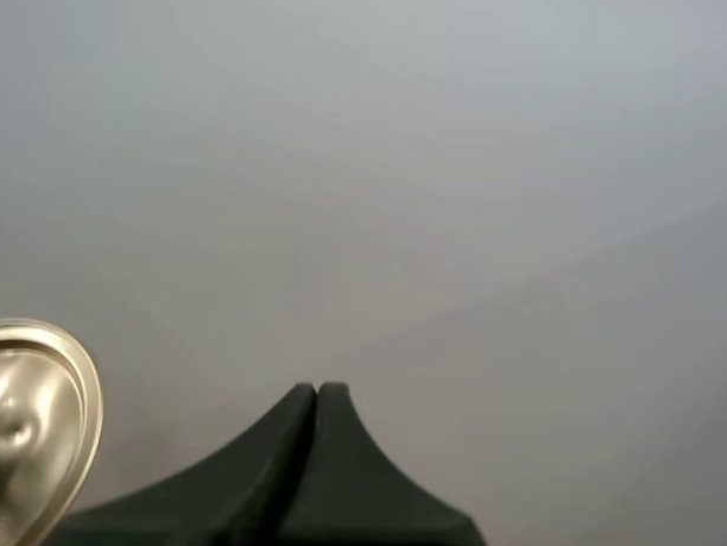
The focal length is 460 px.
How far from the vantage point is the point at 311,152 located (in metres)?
0.376

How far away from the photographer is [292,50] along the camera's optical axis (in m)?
0.356

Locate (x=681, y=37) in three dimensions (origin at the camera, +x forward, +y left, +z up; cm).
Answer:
(34.2, -24.1, 17.8)

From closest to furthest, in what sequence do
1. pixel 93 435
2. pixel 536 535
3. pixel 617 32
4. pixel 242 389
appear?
1. pixel 93 435
2. pixel 617 32
3. pixel 242 389
4. pixel 536 535

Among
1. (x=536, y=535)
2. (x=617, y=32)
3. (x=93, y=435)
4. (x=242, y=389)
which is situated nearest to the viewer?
(x=93, y=435)

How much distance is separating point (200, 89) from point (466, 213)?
0.236 m

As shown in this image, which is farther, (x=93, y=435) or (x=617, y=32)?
(x=617, y=32)

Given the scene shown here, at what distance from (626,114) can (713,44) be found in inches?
3.01

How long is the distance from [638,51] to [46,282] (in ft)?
1.751

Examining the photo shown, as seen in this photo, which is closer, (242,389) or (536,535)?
(242,389)

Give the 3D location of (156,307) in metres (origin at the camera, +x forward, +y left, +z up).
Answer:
(0.421, 0.188, -0.031)

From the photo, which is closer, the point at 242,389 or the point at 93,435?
the point at 93,435

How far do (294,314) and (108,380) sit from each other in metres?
0.204

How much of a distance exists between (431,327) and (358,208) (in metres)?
0.125

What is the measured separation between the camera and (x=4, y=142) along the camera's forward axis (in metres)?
0.377

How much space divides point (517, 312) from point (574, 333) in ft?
0.187

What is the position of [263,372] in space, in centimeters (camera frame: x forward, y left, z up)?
(43.6, 9.5, -9.4)

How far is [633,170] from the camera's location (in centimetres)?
36.8

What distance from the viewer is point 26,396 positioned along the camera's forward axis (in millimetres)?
301

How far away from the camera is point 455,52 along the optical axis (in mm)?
353

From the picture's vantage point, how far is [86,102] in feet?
1.214

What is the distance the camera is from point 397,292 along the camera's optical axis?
406 mm

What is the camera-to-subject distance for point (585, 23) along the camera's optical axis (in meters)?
0.345
